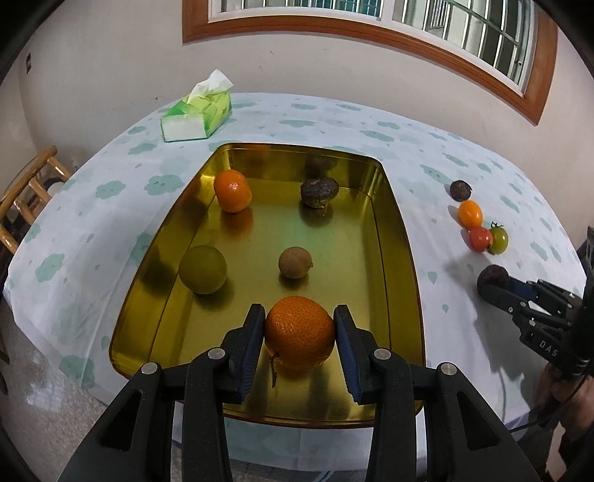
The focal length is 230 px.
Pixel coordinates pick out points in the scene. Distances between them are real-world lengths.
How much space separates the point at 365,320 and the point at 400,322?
3.1 cm

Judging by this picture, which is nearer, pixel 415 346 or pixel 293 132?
pixel 415 346

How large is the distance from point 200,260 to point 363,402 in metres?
0.133

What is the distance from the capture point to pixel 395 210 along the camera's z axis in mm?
172

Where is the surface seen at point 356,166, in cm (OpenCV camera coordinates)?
(6.4, -9.2, 23.1)

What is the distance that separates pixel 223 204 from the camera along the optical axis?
0.663 feet

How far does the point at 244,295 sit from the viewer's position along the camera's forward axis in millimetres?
170

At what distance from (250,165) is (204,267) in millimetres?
143

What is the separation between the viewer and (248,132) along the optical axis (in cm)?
35.1

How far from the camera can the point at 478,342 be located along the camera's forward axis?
15.0 cm

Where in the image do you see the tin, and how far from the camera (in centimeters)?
(394, 230), 17.4 centimeters

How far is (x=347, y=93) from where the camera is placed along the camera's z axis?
2.189ft

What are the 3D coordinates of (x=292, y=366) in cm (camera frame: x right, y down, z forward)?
(-0.3, 6.0, 10.9)

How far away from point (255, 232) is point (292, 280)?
61mm

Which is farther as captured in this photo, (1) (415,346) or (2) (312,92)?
(2) (312,92)

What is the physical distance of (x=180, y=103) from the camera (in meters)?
0.308

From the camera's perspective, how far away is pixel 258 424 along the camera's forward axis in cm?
11.4

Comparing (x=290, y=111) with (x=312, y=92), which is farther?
(x=312, y=92)
